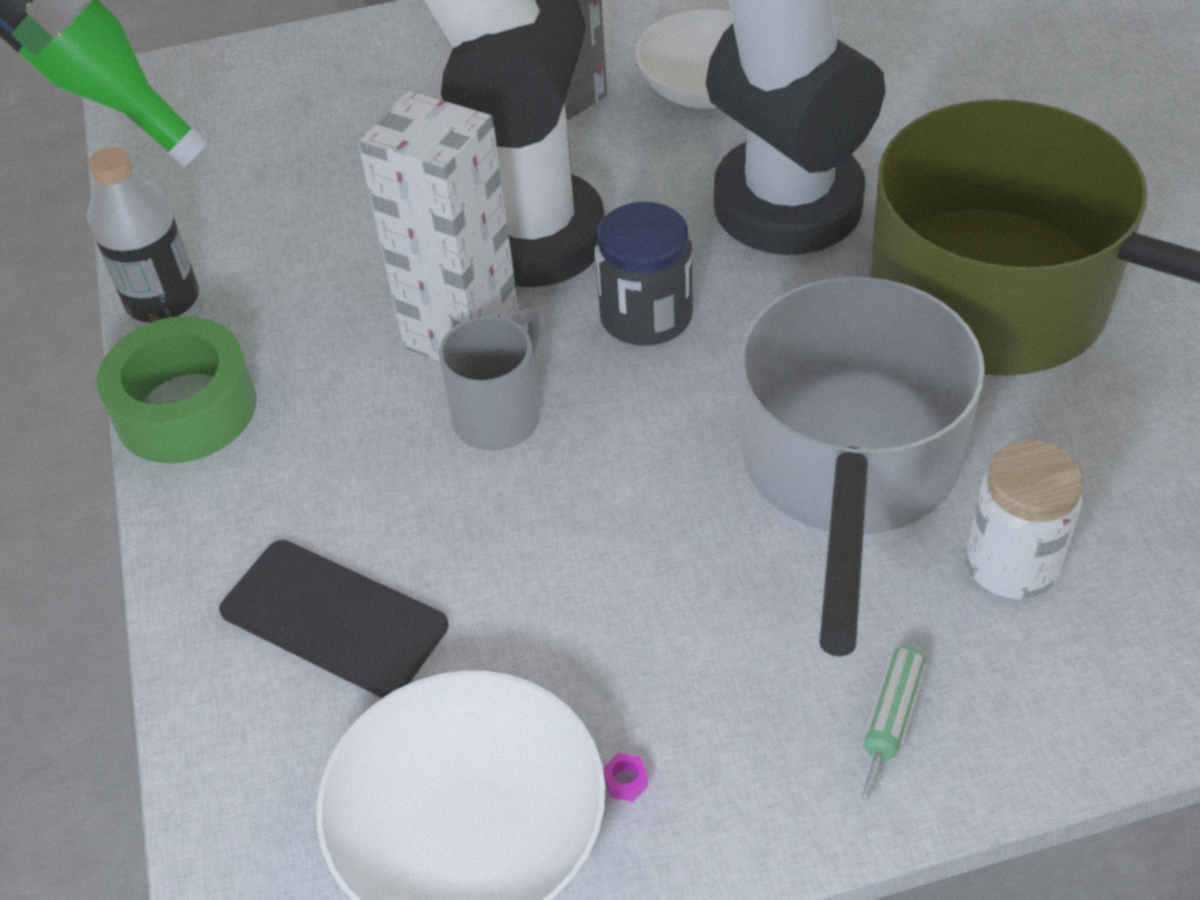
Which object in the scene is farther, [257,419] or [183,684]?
[257,419]

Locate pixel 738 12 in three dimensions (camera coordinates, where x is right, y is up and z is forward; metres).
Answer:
(0.103, 0.326, 1.101)

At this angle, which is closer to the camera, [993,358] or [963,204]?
[993,358]

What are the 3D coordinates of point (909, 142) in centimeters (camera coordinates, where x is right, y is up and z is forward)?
(24.9, 24.7, 118.6)

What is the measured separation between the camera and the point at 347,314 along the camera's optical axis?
48.64 inches

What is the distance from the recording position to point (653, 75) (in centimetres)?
139.8

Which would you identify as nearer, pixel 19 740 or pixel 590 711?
pixel 590 711

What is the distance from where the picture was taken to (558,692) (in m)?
0.992

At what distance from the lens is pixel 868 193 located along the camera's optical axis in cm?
129.8

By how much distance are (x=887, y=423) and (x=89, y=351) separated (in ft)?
4.427

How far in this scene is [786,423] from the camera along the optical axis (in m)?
1.128

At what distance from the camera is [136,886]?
61.61 inches

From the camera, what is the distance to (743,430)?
1.079m

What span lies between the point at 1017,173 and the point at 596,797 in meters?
0.659

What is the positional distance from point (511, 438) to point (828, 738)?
335 millimetres

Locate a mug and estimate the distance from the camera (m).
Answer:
(497, 400), 1.088 m

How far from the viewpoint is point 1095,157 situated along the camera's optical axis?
3.860ft

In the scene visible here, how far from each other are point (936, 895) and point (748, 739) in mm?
660
